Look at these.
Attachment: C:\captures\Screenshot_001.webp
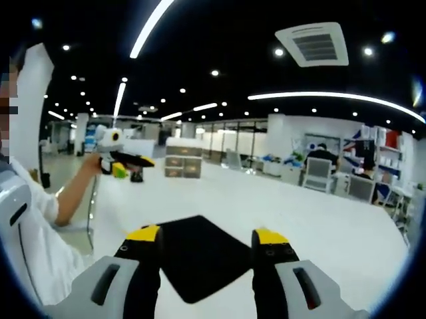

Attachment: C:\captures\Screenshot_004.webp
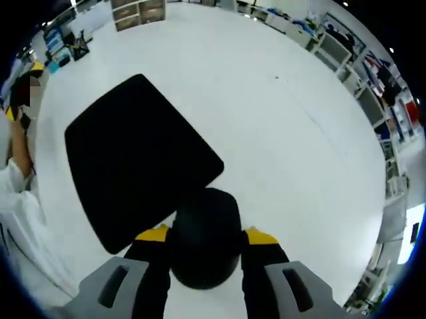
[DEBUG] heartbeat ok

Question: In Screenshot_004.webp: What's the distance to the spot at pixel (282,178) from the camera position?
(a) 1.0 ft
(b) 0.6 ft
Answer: (b) 0.6 ft

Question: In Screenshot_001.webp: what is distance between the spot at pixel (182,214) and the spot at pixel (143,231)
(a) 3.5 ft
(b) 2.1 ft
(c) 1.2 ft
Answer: (c) 1.2 ft

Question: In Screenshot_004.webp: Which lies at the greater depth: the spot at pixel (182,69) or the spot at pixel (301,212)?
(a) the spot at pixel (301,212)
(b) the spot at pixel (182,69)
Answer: (b) the spot at pixel (182,69)

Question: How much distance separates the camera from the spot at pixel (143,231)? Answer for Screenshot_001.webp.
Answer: 0.3 ft.

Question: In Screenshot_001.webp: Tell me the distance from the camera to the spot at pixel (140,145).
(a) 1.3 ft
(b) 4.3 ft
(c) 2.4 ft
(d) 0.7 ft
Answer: (b) 4.3 ft

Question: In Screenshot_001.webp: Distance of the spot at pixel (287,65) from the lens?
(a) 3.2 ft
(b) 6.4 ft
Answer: (b) 6.4 ft

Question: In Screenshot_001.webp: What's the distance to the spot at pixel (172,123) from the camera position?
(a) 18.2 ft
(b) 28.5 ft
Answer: (a) 18.2 ft

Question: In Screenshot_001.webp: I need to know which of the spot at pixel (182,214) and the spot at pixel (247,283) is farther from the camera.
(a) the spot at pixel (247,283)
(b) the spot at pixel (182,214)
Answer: (b) the spot at pixel (182,214)

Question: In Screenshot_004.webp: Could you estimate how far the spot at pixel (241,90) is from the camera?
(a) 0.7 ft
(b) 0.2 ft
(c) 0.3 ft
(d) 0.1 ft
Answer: (a) 0.7 ft

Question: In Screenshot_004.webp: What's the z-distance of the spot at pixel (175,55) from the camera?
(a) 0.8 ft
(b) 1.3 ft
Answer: (a) 0.8 ft

